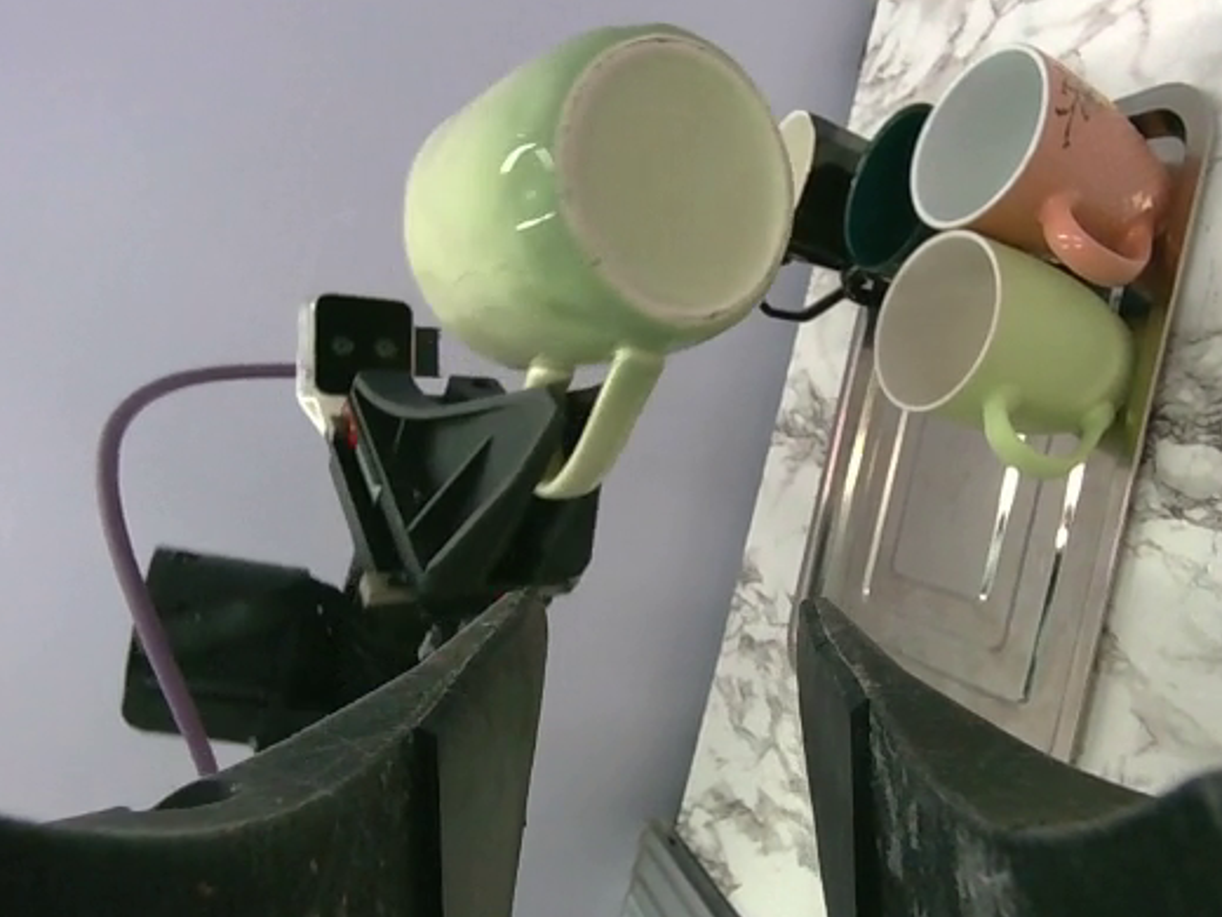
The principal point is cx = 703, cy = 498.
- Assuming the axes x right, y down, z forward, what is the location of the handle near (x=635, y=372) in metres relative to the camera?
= (-0.018, -0.033, 0.242)
